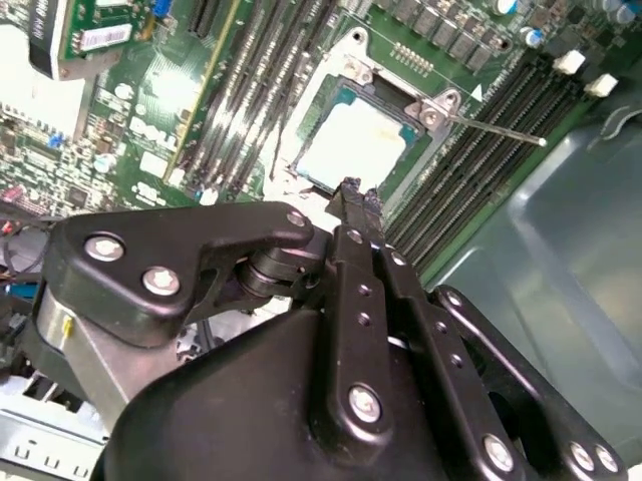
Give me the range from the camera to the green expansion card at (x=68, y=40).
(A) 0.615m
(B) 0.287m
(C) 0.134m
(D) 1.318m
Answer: C
